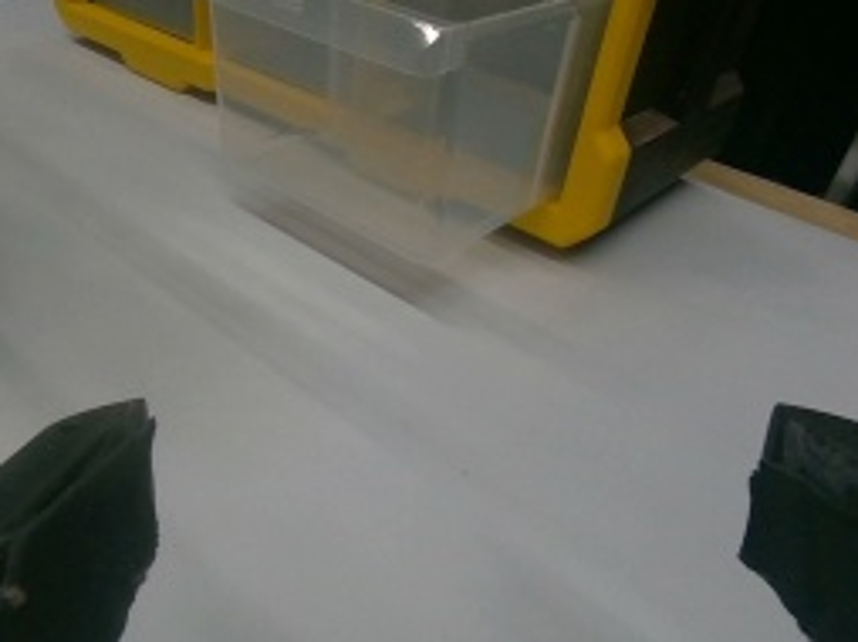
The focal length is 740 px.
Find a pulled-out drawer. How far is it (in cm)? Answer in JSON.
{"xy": [407, 113], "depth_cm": 22.7}
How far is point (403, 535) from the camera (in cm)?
19.3
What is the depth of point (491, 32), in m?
0.212
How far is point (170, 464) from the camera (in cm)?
20.5
